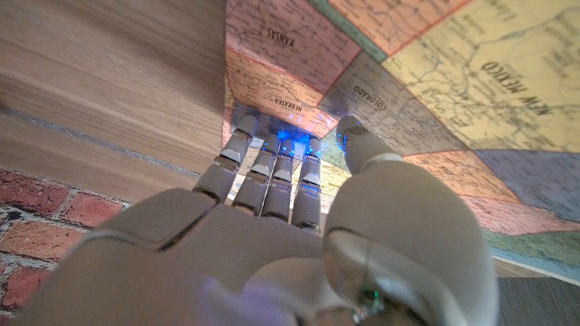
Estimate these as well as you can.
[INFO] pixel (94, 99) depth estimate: 16.9 centimeters
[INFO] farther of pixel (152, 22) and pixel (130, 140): Pixel (130, 140)
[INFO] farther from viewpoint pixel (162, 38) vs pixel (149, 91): Pixel (149, 91)
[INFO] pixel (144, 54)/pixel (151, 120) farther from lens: Pixel (151, 120)
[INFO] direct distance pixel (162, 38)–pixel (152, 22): 0.8 centimeters
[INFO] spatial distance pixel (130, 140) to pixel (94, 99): 4.8 centimeters
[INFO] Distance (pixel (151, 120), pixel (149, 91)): 3.4 centimeters
